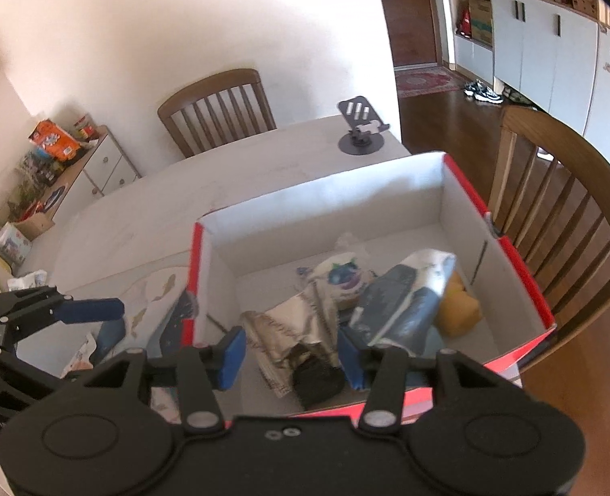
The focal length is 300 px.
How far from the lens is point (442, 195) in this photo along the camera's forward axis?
1.062 feet

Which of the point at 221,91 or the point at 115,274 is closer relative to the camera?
the point at 115,274

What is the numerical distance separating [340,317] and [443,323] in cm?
10.4

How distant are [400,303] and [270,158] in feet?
1.348

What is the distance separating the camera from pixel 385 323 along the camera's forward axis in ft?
0.757

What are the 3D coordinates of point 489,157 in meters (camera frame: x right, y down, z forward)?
(1.115, -0.555, 1.500)

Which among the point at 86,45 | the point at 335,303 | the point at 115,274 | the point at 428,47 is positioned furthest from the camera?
the point at 428,47

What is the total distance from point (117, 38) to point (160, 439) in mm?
1373

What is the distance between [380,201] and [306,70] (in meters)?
1.038

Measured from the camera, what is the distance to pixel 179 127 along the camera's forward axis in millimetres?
1162

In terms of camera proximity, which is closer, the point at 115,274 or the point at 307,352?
the point at 307,352

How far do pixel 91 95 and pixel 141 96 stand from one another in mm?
256

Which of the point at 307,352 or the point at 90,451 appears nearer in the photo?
the point at 90,451

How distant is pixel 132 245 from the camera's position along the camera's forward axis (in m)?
0.505

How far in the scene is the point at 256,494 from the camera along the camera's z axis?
3.5 centimetres

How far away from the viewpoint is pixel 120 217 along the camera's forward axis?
23.05 inches

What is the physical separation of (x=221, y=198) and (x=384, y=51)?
41.18 inches

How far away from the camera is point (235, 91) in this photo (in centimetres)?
110.0

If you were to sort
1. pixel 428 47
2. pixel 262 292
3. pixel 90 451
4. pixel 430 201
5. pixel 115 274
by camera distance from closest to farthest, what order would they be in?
1. pixel 90 451
2. pixel 430 201
3. pixel 262 292
4. pixel 115 274
5. pixel 428 47

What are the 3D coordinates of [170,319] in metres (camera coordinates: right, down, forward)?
(-0.186, 0.097, 0.376)

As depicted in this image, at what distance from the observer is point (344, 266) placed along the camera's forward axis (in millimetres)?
304

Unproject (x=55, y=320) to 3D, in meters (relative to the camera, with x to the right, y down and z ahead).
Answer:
(-0.187, 0.052, 0.162)

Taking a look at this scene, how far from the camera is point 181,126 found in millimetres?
1165
